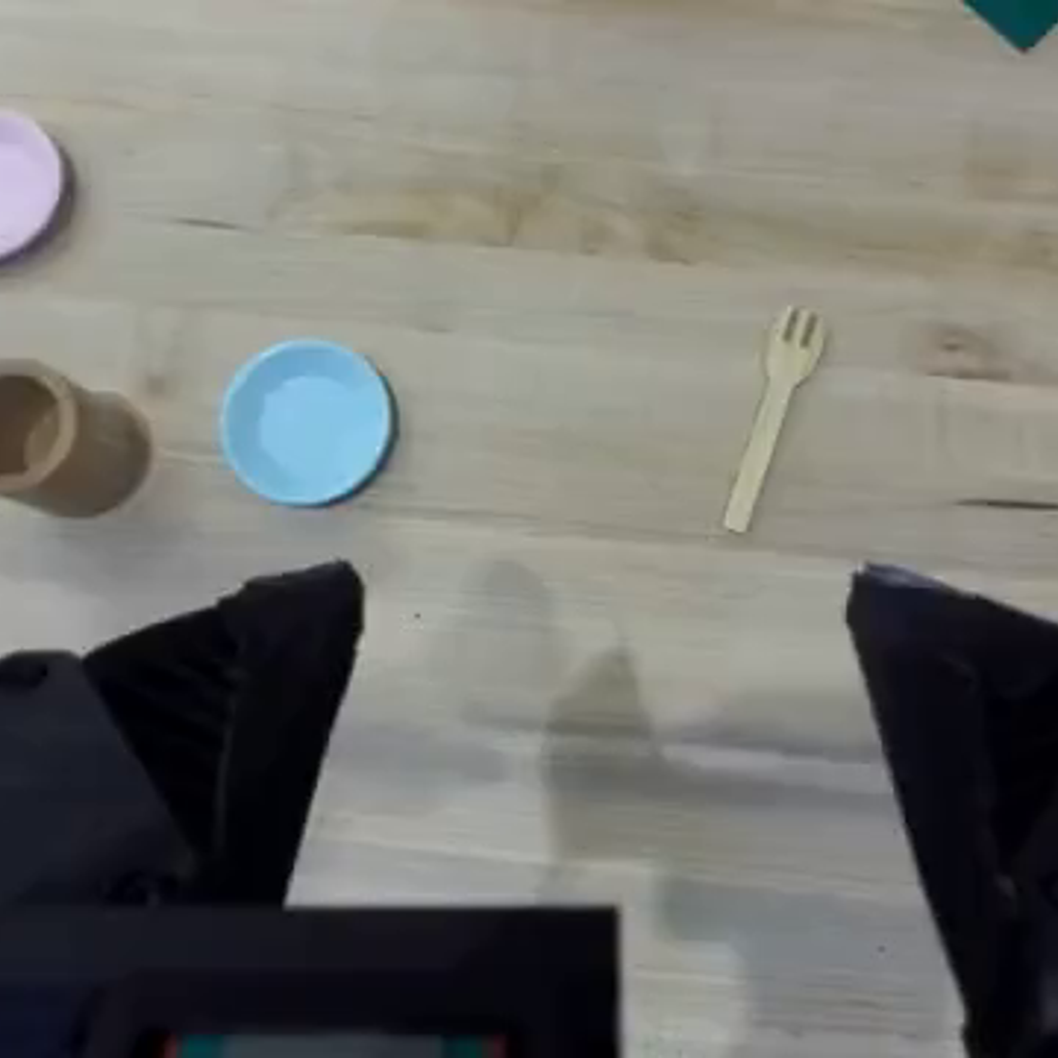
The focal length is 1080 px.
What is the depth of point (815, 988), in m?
0.454
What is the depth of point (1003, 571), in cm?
48.4
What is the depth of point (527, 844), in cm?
46.7
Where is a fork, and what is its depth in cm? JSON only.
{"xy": [774, 415], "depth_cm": 49.4}
